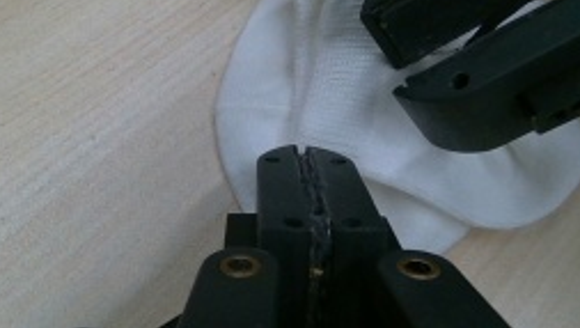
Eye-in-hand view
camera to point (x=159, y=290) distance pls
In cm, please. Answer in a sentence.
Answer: The estimated depth of point (x=159, y=290) from the camera is 10.3 cm.
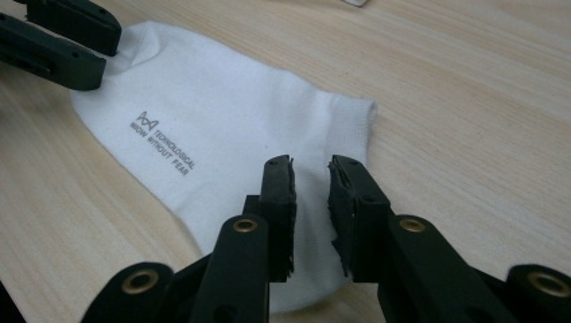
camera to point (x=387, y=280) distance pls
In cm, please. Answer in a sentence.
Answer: The estimated depth of point (x=387, y=280) from the camera is 6.8 cm.
